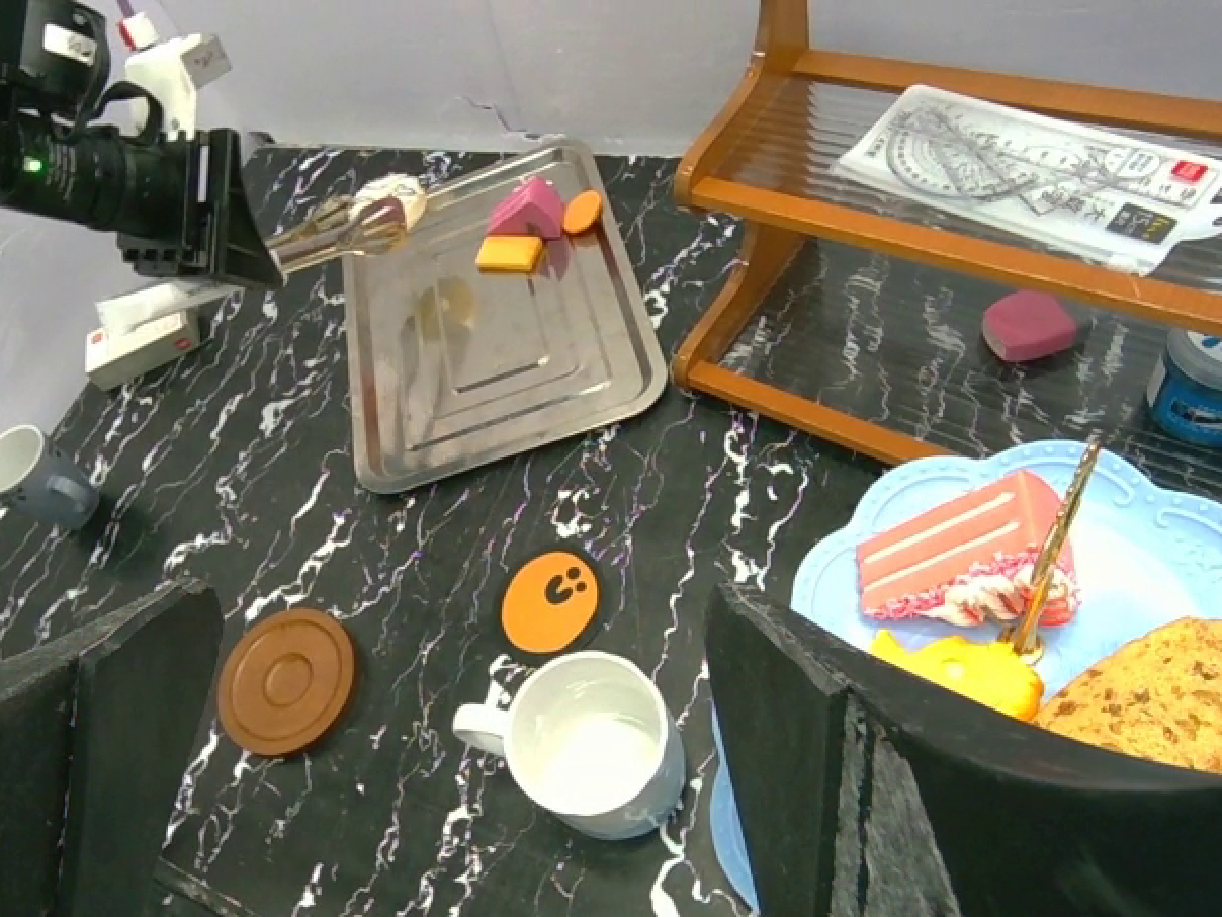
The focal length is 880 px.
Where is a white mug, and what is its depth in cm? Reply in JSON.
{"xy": [585, 739], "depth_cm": 50.9}
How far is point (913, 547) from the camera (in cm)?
31.6
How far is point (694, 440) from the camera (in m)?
0.633
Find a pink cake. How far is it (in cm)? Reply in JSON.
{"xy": [949, 565], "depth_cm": 29.9}
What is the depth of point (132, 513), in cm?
78.8
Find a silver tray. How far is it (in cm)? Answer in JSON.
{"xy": [502, 359], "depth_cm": 73.5}
